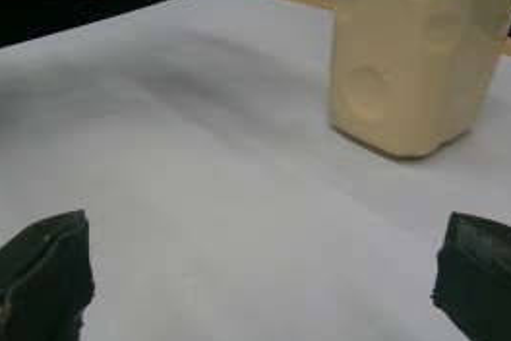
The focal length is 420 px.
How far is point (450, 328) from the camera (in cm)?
18.2
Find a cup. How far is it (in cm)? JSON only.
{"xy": [417, 61], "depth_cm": 22.5}
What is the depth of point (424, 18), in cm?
21.1
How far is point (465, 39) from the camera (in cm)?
22.1
